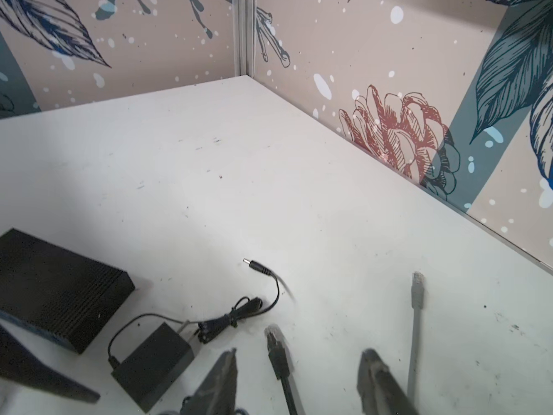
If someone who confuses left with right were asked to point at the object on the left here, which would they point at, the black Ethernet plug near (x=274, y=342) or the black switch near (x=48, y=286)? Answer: the black Ethernet plug
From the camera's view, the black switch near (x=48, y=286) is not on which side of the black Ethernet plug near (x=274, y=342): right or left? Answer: right
